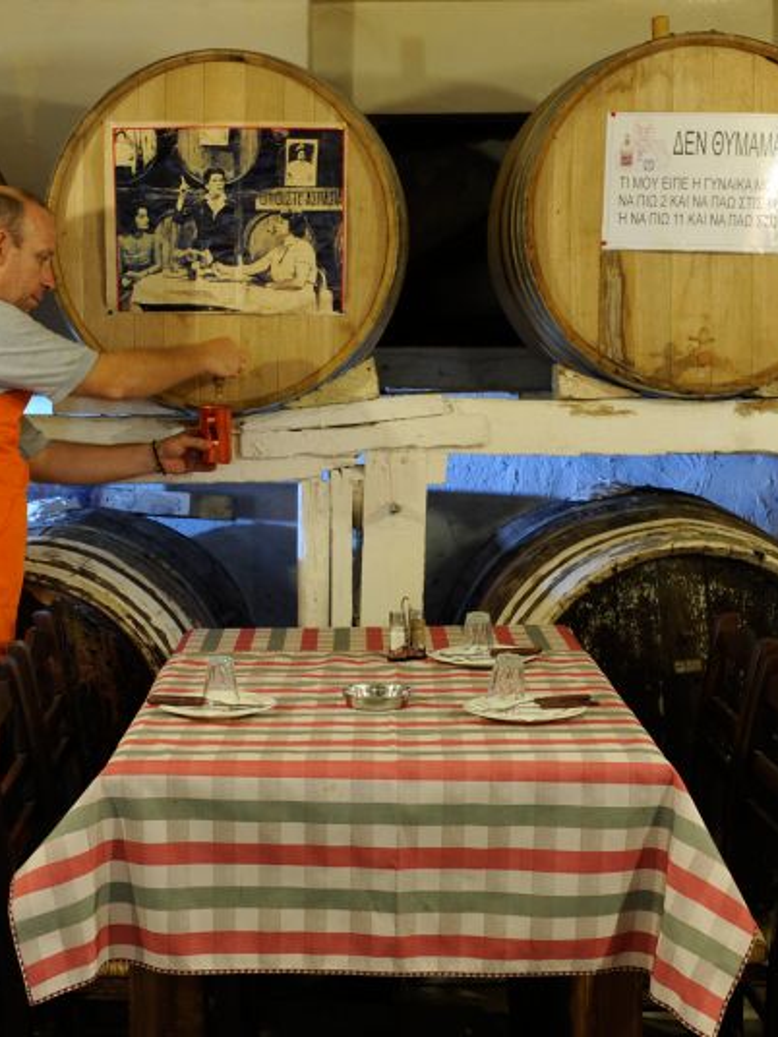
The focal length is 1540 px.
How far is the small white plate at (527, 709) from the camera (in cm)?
243.9
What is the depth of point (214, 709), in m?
2.455
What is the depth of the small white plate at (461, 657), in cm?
291.2
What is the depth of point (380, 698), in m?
2.561
